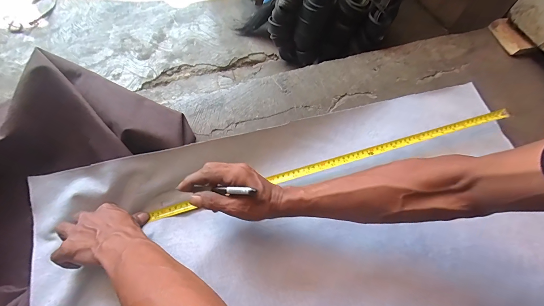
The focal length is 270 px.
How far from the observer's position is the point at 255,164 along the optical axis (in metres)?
0.499

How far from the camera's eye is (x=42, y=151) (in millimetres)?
428

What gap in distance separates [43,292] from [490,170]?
578 millimetres

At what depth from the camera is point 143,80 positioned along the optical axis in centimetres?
75.9

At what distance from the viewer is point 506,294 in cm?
42.7

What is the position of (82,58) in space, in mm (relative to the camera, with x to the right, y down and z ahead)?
(-560, -278, 784)

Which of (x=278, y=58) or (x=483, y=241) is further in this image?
(x=278, y=58)

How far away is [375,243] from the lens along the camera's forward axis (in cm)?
46.0

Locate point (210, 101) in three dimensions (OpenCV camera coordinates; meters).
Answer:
(-0.132, -0.111, 0.573)

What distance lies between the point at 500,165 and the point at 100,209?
0.504m

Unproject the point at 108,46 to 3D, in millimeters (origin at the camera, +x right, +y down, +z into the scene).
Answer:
(-496, -324, 805)

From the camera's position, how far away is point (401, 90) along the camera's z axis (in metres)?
0.596

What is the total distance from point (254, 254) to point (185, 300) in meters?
0.239

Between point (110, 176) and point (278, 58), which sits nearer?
point (110, 176)

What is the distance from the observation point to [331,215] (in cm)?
38.2

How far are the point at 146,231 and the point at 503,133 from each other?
72.1 cm

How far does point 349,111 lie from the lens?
54.3 centimetres

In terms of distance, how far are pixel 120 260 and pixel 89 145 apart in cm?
24.8

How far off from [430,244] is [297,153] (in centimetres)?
28.1

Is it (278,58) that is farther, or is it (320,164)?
(278,58)

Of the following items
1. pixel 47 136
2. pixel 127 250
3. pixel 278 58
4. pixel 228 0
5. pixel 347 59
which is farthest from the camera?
pixel 228 0

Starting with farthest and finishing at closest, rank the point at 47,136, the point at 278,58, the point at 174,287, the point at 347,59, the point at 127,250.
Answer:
the point at 278,58
the point at 347,59
the point at 47,136
the point at 127,250
the point at 174,287

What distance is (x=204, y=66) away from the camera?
78.6 centimetres
